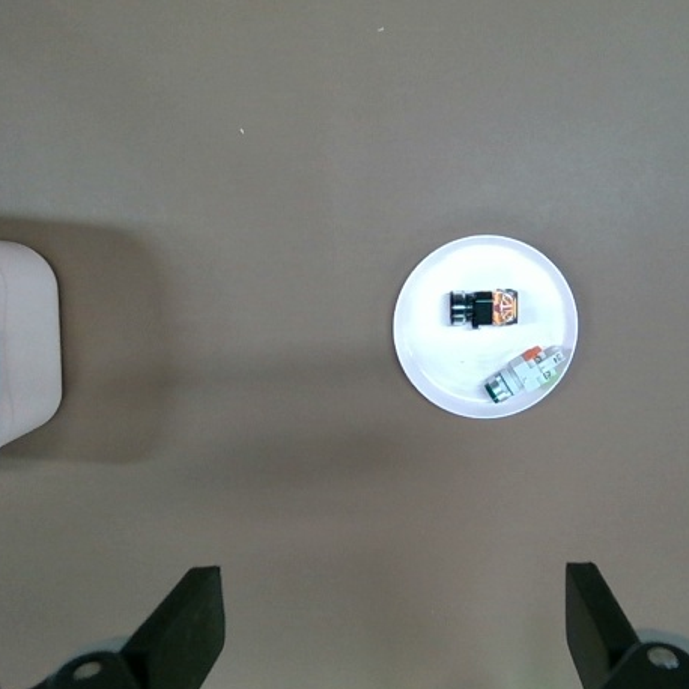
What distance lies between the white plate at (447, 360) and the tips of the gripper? 44.7 centimeters.
